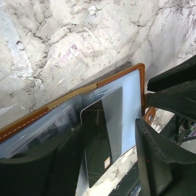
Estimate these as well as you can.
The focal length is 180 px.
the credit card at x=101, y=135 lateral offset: 0.9cm to the left
